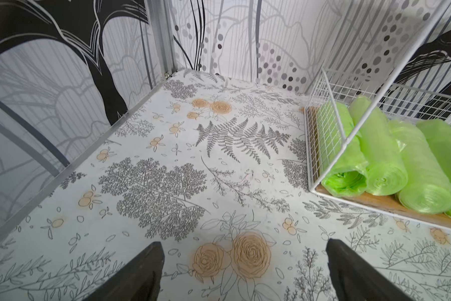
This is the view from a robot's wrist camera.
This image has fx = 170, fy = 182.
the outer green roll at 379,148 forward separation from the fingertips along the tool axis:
11.8 centimetres
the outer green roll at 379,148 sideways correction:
right: 16.2 centimetres
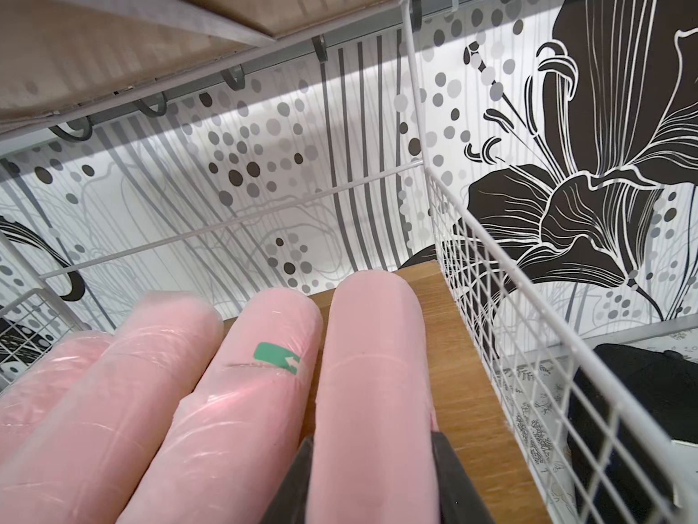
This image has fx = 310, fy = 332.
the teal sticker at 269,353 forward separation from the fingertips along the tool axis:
5.0 centimetres
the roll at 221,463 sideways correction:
left: 5.3 centimetres
